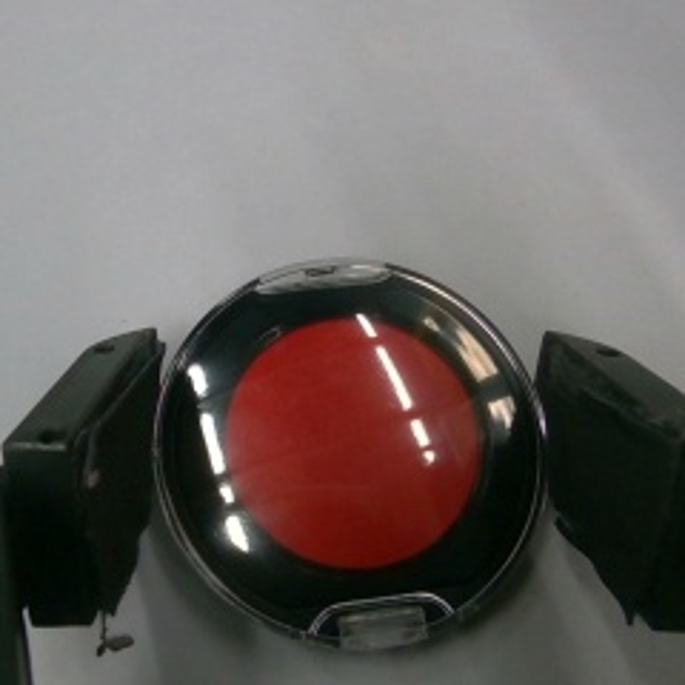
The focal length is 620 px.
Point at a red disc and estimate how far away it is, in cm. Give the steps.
Pixel: (349, 446)
Endpoints: (262, 353), (442, 533)
Span in the image = sqrt((442 - 262)^2 + (533 - 353)^2) = 255 px
Actual span: about 3.4 cm
Distance = focal length * actual span / span in the image = 620 * 3.4 / 255 = 8.3 cm
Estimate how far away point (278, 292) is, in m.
0.093
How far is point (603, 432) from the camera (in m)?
0.075
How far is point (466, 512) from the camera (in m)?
0.081
